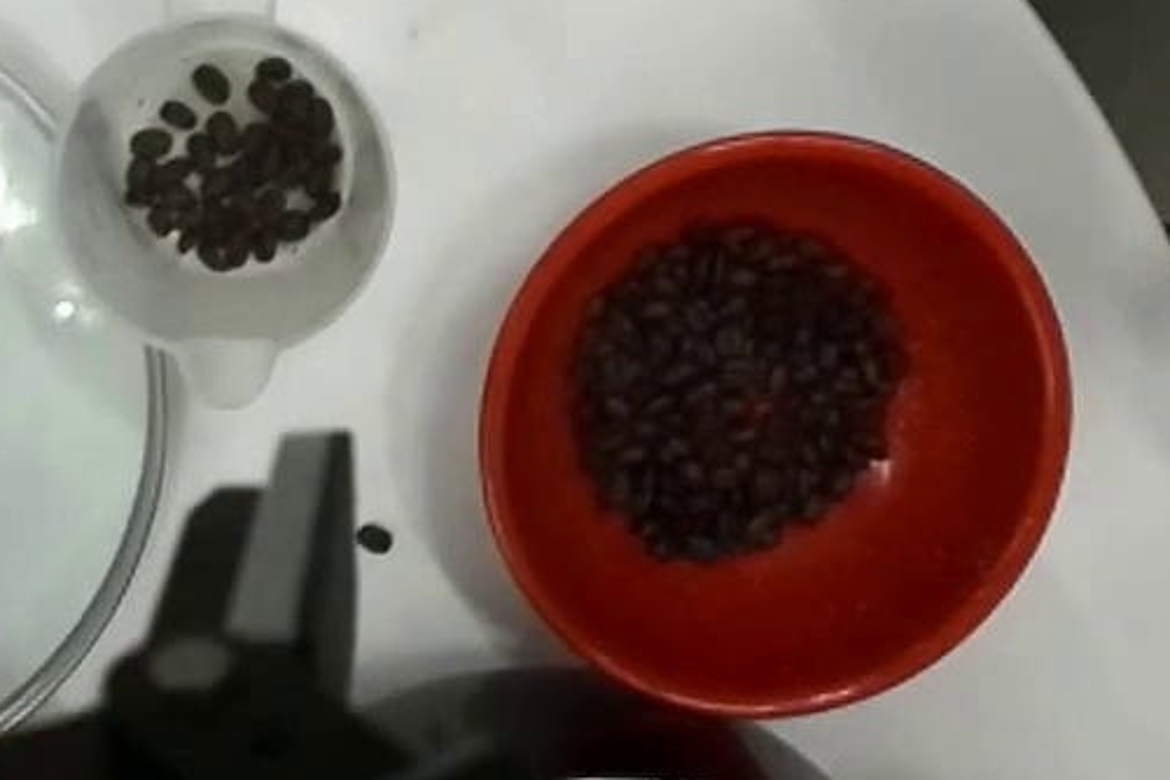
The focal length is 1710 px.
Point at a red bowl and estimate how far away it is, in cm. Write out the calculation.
Location: (970, 444)
Edge pixels: (482, 426), (1070, 426)
Apparent size = 1070 − 482 = 588 px
Real size ≈ 17.0 cm
Distance from the camera = focal length × real size ÷ apparent size = 1710 × 17.0 ÷ 588 = 49.4 cm
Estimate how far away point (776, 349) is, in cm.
53.9
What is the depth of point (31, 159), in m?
0.488
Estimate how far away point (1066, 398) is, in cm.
49.0
